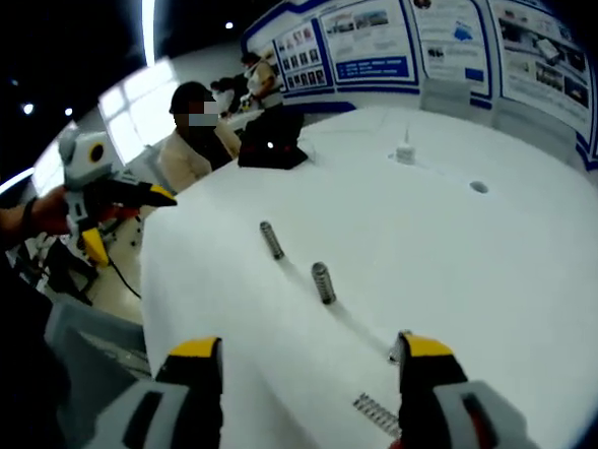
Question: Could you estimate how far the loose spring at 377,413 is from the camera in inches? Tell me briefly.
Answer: About 4.4 in.

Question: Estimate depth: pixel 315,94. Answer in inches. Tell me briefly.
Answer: Estimated at 107.9 in.

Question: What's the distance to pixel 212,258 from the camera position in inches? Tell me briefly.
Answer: Around 12.6 in.

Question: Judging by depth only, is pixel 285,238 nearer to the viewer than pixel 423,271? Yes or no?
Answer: no

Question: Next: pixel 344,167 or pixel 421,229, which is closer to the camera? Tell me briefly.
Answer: Going with pixel 421,229.

